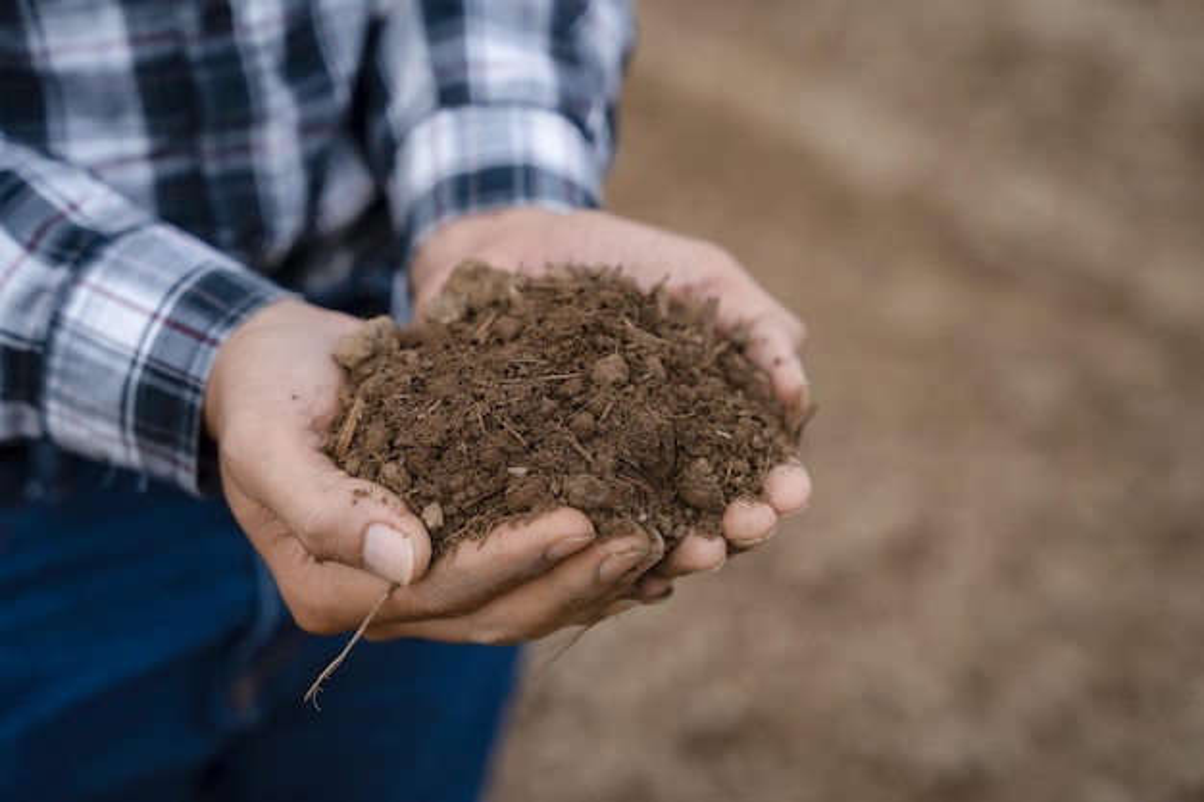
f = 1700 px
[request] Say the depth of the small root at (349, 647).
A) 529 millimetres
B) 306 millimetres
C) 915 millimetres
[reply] A) 529 millimetres
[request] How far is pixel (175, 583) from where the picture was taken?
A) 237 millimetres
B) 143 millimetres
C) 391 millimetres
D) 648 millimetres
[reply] D) 648 millimetres
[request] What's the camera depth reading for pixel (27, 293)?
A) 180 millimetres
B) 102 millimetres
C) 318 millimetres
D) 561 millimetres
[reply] D) 561 millimetres
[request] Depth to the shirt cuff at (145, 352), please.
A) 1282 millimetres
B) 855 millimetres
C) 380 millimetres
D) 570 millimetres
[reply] D) 570 millimetres
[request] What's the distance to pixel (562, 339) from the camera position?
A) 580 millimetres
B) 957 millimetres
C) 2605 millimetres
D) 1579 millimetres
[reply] A) 580 millimetres
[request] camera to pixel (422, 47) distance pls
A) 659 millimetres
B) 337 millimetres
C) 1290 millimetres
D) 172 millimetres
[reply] A) 659 millimetres
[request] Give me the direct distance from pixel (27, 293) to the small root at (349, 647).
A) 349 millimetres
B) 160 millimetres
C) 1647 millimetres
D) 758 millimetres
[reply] B) 160 millimetres
